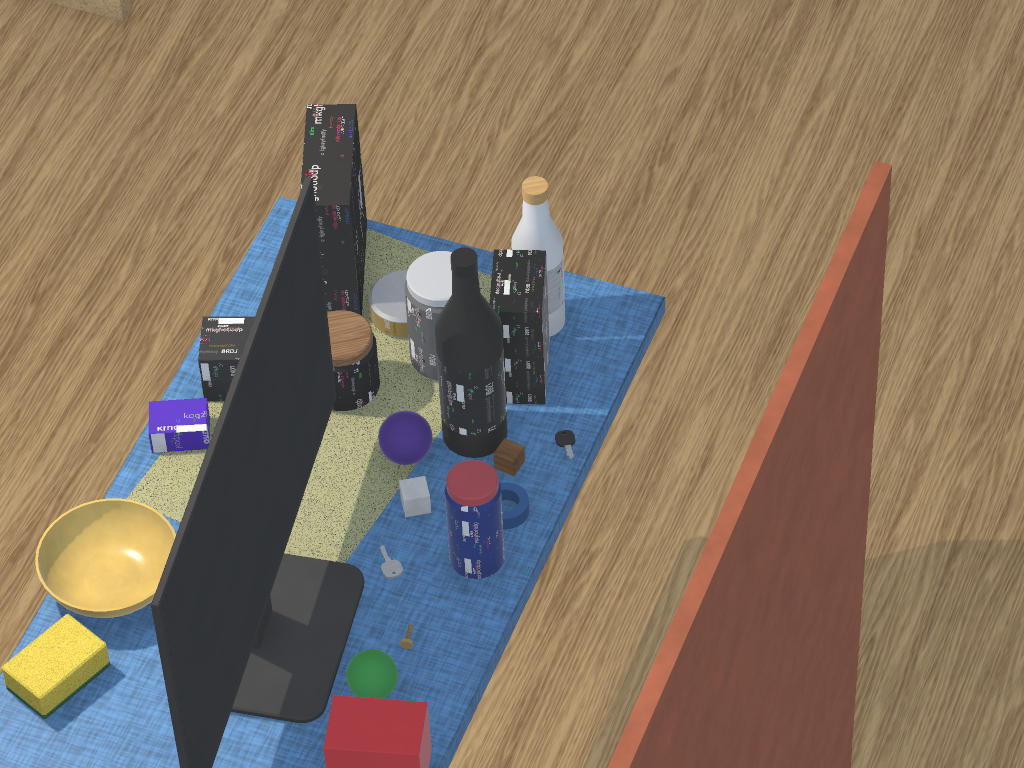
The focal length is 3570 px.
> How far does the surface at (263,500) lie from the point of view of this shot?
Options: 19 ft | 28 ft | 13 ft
13 ft
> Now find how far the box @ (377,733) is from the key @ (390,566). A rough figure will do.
1 ft
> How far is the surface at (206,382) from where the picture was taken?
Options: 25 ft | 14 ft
14 ft
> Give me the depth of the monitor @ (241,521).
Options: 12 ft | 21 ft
12 ft
